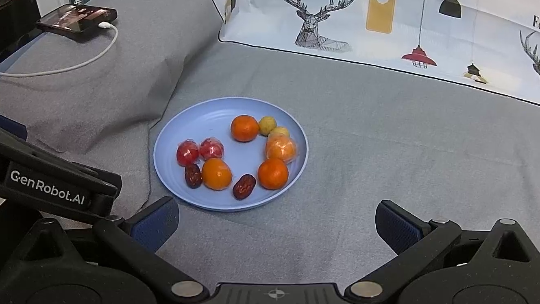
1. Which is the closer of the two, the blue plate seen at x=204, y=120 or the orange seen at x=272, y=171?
orange
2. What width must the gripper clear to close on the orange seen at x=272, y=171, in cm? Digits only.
3.6
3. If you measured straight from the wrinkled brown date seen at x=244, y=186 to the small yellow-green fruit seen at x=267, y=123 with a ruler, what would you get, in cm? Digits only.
11.0
